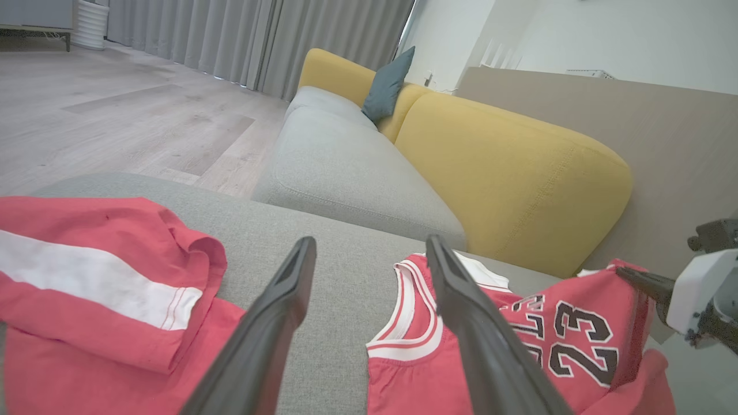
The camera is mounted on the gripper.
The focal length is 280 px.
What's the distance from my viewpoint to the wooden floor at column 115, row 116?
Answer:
Roughly 135.2 centimetres from the viewpoint.
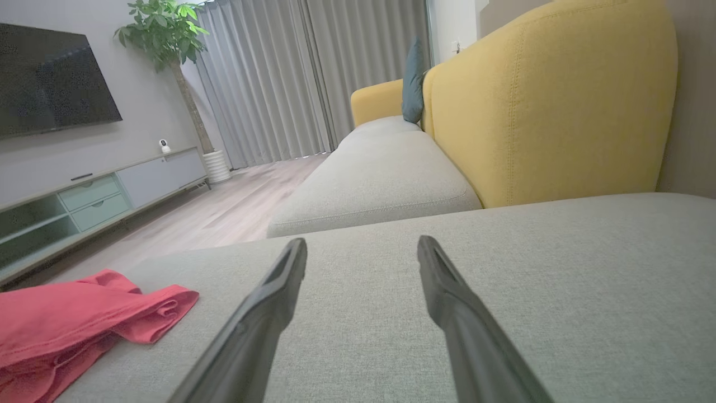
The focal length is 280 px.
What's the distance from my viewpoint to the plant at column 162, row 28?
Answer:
Roughly 274.5 centimetres from the viewpoint.
